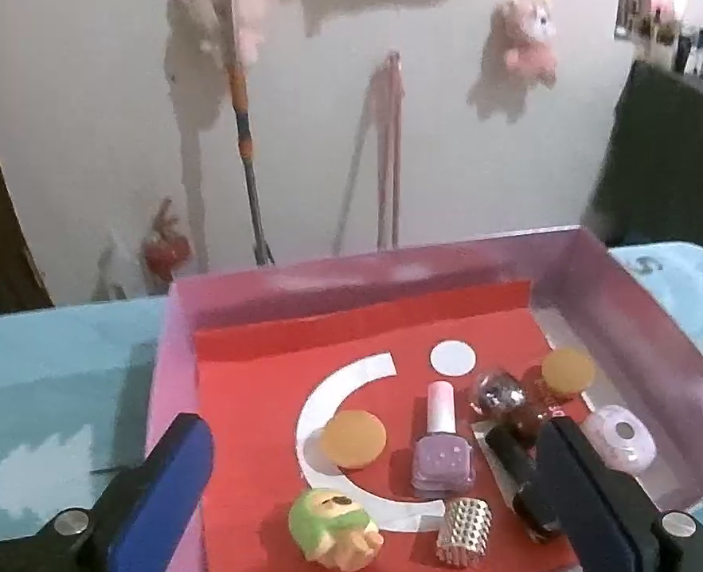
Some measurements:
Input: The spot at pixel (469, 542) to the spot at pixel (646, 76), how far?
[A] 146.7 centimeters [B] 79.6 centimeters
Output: A
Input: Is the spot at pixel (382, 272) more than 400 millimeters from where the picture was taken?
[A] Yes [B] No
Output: B
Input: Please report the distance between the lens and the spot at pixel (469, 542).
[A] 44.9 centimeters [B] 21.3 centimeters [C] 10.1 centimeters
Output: B
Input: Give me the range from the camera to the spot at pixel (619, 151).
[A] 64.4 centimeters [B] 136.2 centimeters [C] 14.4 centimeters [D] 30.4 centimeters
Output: B
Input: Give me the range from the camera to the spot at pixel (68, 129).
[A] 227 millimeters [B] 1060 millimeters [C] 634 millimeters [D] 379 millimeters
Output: B
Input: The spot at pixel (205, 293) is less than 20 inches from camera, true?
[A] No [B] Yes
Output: B
